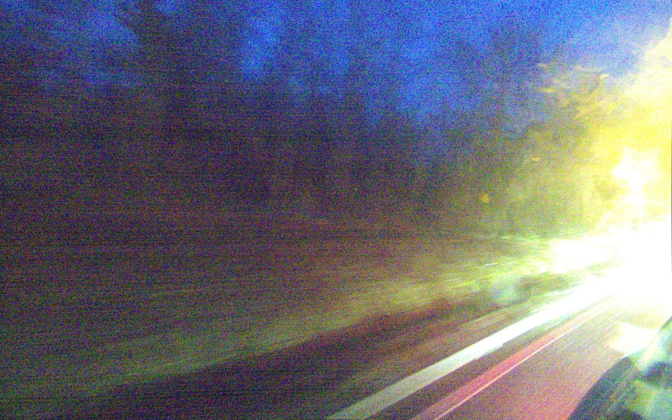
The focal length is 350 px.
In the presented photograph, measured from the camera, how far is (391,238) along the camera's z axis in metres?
7.37

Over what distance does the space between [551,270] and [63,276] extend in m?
9.49

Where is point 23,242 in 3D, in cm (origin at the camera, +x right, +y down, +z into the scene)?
(-325, 37, 367)

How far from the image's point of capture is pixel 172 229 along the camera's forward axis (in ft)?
17.1

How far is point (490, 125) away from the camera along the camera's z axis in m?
15.3

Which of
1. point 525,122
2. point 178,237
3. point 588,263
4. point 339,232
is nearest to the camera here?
point 178,237

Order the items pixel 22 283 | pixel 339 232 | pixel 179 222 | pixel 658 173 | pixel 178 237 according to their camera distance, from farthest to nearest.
pixel 658 173, pixel 339 232, pixel 179 222, pixel 178 237, pixel 22 283

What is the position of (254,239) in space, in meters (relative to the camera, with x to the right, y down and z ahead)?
(-1.20, 0.51, 5.44)

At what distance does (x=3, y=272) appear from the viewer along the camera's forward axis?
3.28 m

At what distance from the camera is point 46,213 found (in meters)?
4.70

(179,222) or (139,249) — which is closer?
(139,249)

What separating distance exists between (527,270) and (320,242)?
5.13m

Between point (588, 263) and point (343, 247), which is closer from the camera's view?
point (343, 247)

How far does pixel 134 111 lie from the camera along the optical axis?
5.60m

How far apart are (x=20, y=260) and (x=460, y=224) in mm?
11644

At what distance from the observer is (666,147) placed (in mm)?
57215

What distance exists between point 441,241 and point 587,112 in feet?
45.9

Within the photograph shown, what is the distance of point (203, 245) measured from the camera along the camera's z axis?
15.6 ft

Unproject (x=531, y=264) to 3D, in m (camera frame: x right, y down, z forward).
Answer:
(4.78, 1.34, 8.29)

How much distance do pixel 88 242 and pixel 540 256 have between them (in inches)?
387

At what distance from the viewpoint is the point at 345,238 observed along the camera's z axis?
6.63 meters

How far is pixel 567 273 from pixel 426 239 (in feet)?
12.7

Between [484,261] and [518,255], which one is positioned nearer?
[484,261]
